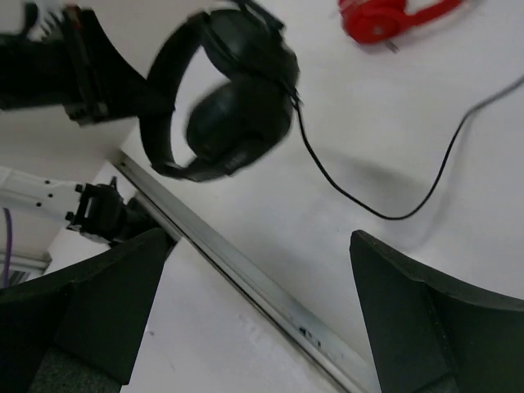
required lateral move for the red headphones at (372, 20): Right
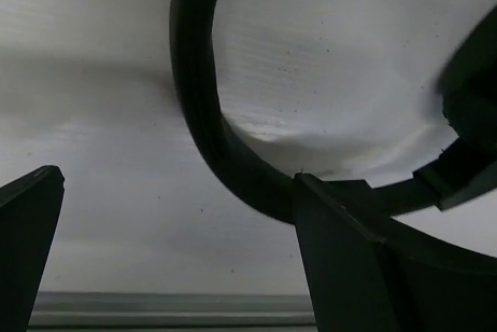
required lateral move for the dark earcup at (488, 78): Right
